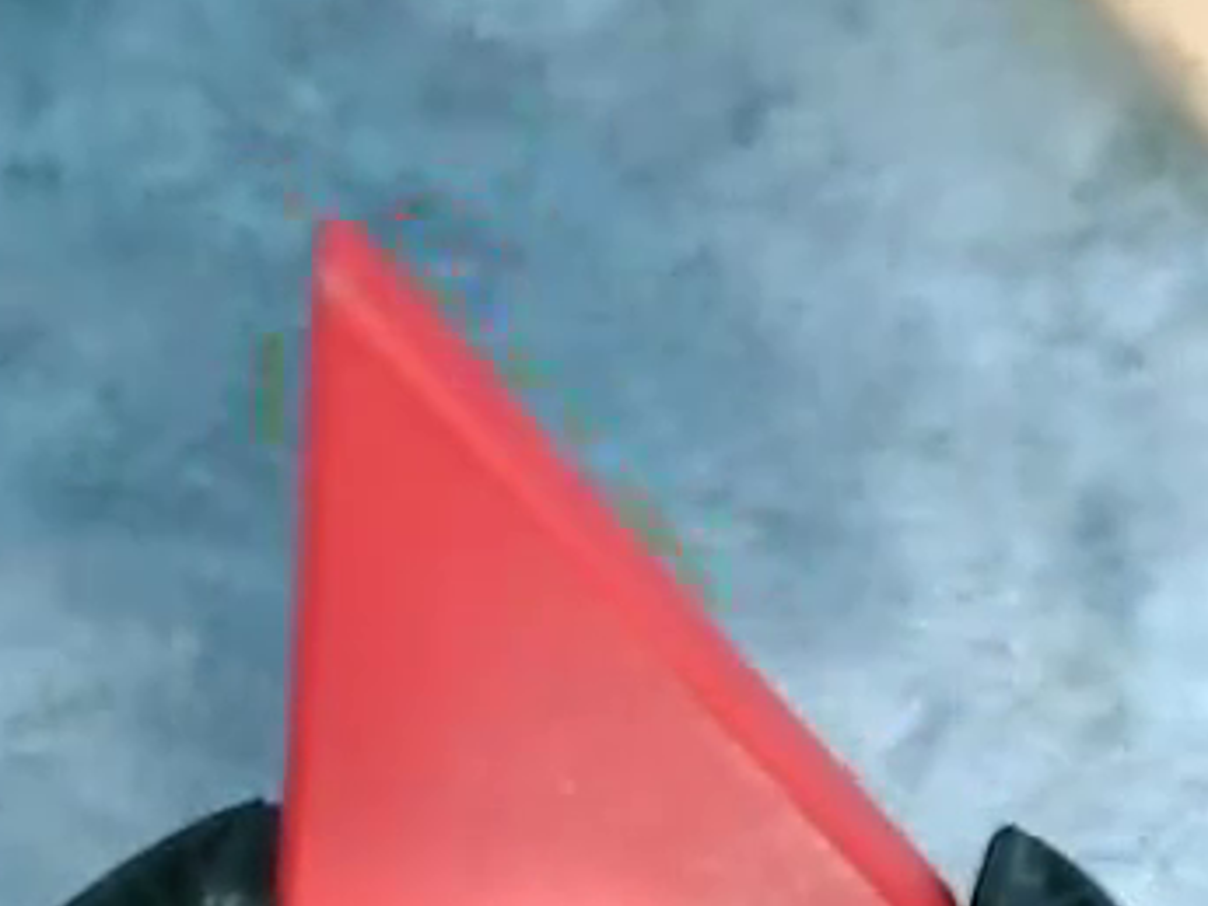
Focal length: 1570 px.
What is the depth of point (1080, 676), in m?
0.13
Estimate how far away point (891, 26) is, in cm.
11.0
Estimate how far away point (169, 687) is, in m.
0.14
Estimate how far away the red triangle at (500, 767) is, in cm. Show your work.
True size ≈ 3.9 cm
Edges: (290, 756), (860, 787)
Size in pixels = √((860 - 290)² + (787 - 756)²) = 571 px
Distance = focal length × true size / size in pixels = 1570 × 3.9 / 571 = 10.7 cm
